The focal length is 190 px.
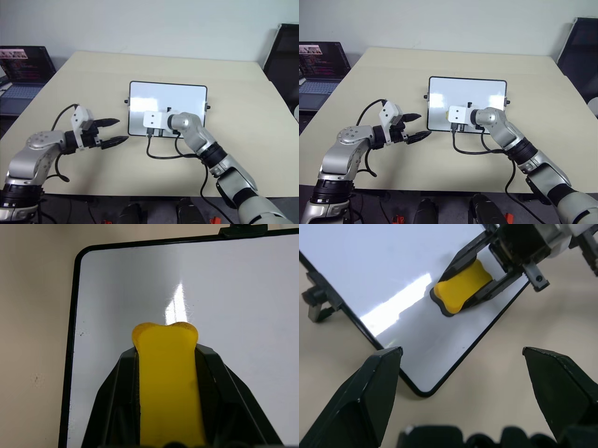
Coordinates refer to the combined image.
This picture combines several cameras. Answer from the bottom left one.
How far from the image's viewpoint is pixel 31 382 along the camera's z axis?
10.2 centimetres

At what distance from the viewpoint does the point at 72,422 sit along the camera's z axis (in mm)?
101

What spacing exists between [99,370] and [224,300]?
0.09m

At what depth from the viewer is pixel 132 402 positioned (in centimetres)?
6.2

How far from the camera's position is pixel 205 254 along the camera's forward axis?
0.12 m

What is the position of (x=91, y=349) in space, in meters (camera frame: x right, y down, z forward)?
(-0.034, 0.008, 0.112)

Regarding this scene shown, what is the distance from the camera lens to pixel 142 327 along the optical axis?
91mm

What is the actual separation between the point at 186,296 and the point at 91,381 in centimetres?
7.8

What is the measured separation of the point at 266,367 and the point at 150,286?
84 millimetres

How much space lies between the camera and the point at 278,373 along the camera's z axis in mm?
100

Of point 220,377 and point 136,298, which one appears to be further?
point 136,298

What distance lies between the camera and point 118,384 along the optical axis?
0.07 m

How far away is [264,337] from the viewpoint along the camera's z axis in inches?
4.18

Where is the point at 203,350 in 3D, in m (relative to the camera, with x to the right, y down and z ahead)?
(0.027, 0.007, 0.089)

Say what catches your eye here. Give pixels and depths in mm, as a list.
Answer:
- eraser [167, 378]: 80 mm

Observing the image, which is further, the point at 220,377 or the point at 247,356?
the point at 247,356

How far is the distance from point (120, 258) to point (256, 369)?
0.11 meters
